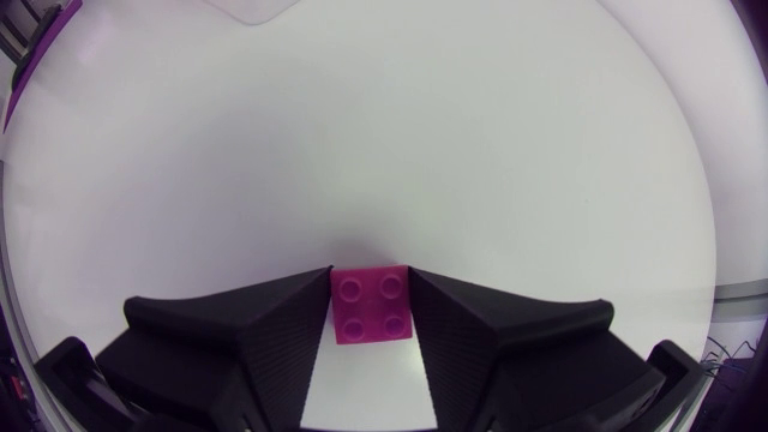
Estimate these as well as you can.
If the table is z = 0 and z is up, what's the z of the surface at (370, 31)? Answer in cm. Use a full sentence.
Relative to the table, the height of the surface at (370, 31) is 0.0 centimeters.
